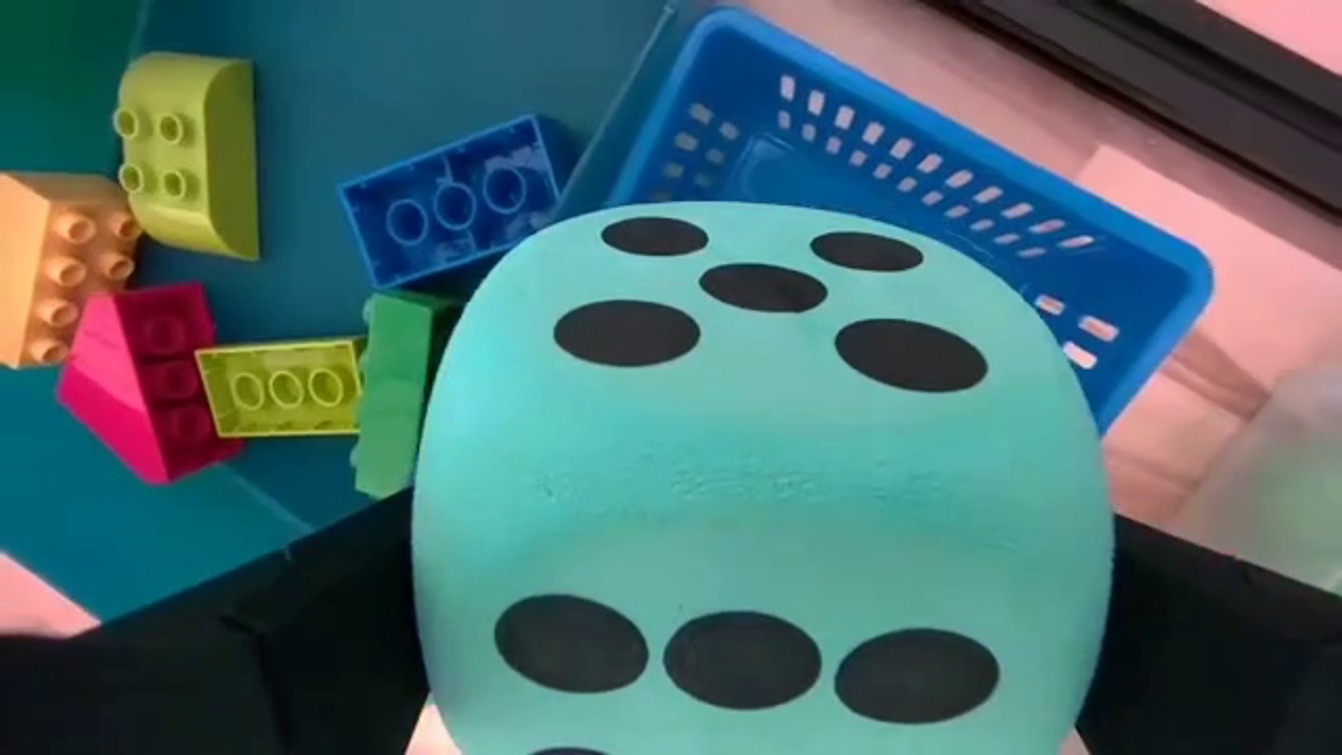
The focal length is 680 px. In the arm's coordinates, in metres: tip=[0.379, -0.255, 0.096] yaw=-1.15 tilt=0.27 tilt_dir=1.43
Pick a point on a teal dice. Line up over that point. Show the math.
Teal dice: pixel (766, 521)
Where the gripper would land: (737, 495)
Error right in the picture: about 0.008 m
Error up in the picture: about 0.013 m (measured parallel to the ground, though from here the point appears below the landing spot)
Picture right, in the arm's axes = (cos(yaw), sin(yaw)) = (cos(-1.15), sin(-1.15)) = (0.408, -0.913)
Picture up, in the arm's axes = (-sin(yaw), cos(yaw)) = (0.913, 0.408)
Move = error right * picture right + error up * picture up = 0.008 * (0.408, -0.913) + 0.013 * (0.913, 0.408) = (0.015, -0.002) m
New position = tip + move = (0.379, -0.255) + (0.015, -0.002) = (0.394, -0.257) m
Length of the move = sqrt(0.015^2 + (-0.002)^2) = 0.015 m
Lined up to begin with (within 0.02 m)? 0.015 < 0.02, so yes
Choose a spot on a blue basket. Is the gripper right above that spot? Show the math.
Blue basket: pixel (781, 128)
Where the gripper would land: (737, 495)
Error right in the picture: about -0.002 m
Error up in the picture: about 0.068 m
Picture right, in the arm's axes = (cos(yaw), sin(yaw)) = (cos(-1.15), sin(-1.15)) = (0.408, -0.913)
Picture up, in the arm's axes = (-sin(yaw), cos(yaw)) = (0.913, 0.408)
Move = error right * picture right + error up * picture up = -0.002 * (0.408, -0.913) + 0.068 * (0.913, 0.408) = (0.061, 0.030) m
New position = tip + move = (0.379, -0.255) + (0.061, 0.030) = (0.440, -0.225) m
Length of the move = sqrt(0.061^2 + 0.030^2) = 0.068 m
Lined up (within 0.02 m)? 0.068 >= 0.02, so no
